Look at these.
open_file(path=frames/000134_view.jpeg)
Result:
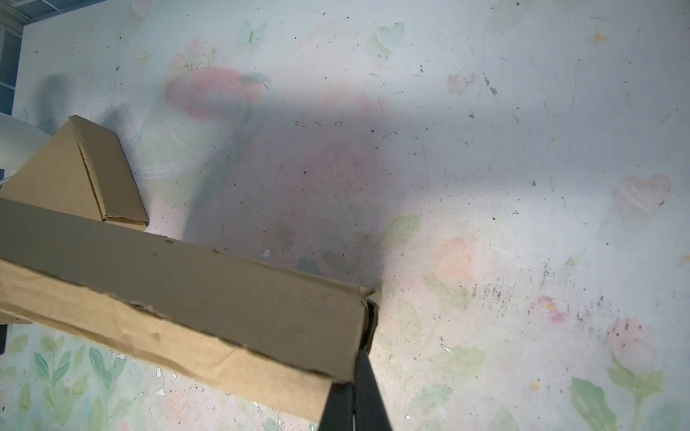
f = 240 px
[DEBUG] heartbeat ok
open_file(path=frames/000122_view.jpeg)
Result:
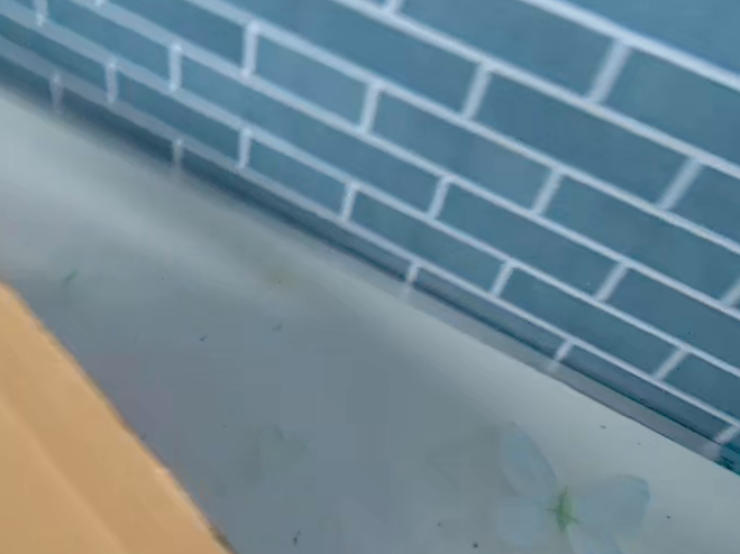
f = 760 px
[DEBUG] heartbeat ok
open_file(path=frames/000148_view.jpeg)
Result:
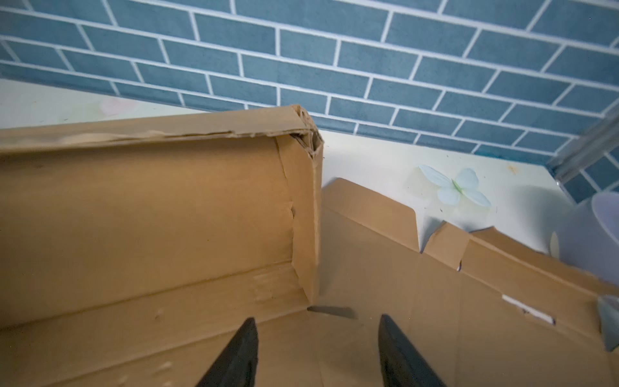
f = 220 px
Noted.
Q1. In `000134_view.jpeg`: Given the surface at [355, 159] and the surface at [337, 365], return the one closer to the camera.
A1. The surface at [337, 365]

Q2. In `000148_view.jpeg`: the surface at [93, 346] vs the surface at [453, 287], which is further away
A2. The surface at [453, 287]

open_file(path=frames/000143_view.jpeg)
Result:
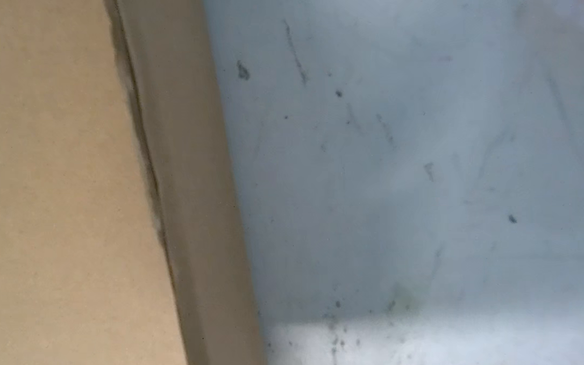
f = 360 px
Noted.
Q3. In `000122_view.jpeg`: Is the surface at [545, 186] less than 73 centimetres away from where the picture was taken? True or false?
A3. True

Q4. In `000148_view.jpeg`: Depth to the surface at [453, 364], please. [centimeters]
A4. ~21.3 centimetres

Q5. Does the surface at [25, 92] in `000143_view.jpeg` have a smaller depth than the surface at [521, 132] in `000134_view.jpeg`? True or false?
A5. True

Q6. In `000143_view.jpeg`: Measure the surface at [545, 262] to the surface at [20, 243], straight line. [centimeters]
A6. ~16.5 centimetres

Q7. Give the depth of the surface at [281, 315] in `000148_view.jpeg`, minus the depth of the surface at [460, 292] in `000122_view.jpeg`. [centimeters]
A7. -38.7 centimetres

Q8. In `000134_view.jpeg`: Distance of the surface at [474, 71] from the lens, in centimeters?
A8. ~26.7 centimetres

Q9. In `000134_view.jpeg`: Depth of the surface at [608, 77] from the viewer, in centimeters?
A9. ~23.7 centimetres

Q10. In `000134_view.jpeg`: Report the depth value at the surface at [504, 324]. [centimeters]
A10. ~24.0 centimetres

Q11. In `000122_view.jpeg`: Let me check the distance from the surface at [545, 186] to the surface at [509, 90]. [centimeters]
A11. ~6.5 centimetres

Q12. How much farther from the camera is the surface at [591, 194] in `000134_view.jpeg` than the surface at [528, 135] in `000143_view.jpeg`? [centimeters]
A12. 12.9 centimetres

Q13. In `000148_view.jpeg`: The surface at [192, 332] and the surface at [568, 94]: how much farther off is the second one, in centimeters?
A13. ~15.5 centimetres

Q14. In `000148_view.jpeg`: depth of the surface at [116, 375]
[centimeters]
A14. ~17.9 centimetres

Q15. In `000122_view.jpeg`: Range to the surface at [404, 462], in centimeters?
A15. ~49.9 centimetres

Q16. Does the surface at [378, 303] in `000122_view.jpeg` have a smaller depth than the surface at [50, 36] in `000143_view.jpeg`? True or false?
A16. False

